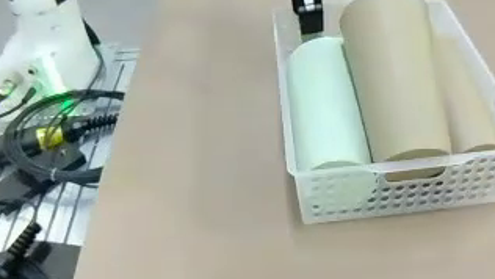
Question: Could you tell me whether the mint cup would fit into a gap 0.08 metres wide? Answer yes or no.
Answer: Yes

Question: the depth at the mint cup in meters? Digits only.
Answer: 0.496

Question: Between the mint cup at (x=329, y=105) and the basket at (x=406, y=187), how far is it in meters? Digits only.
Answer: 0.097

